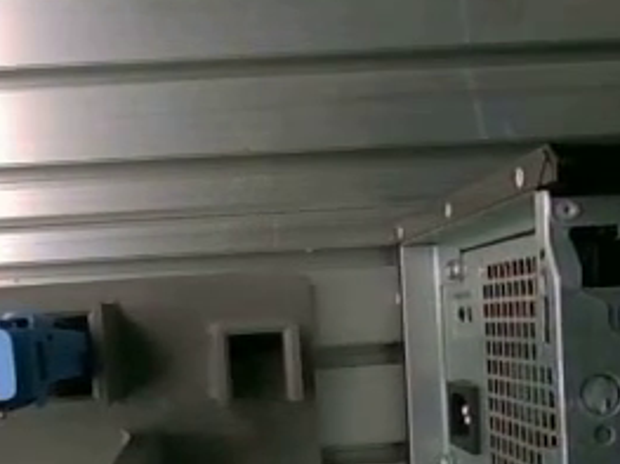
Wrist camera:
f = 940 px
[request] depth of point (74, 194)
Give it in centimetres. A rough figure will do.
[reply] Approximately 37cm.
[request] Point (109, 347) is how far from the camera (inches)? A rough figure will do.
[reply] That's 13in.
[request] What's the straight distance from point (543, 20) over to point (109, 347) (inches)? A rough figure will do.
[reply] ~9in
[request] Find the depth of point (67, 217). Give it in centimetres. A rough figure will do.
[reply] It's about 37cm away.
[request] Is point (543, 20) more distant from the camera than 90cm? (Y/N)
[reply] N.
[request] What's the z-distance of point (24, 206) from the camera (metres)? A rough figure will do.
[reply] Somewhere near 0.37m.
